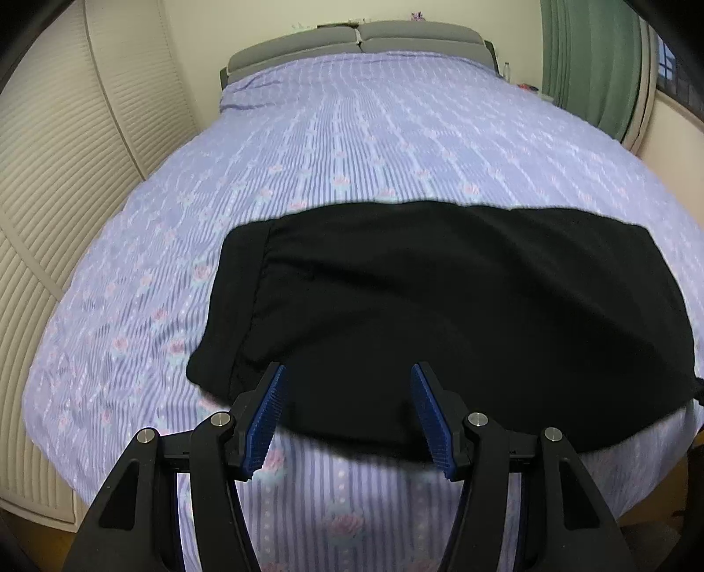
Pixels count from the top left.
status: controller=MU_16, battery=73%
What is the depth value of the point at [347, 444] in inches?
6.0 in
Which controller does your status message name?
Controller MU_16
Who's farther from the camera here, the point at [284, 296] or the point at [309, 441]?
the point at [284, 296]
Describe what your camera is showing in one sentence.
A piece of black fabric lies spread out on a bed with a lilac striped, floral cover, with two gripper jaws in the foreground.
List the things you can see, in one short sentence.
I can see a bed with a striped floral cover, a black cloth, a grey headboard, a green curtain and slatted doors.
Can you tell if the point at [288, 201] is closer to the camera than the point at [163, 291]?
no
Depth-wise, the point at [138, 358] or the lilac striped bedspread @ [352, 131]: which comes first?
the point at [138, 358]
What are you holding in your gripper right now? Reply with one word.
Nothing
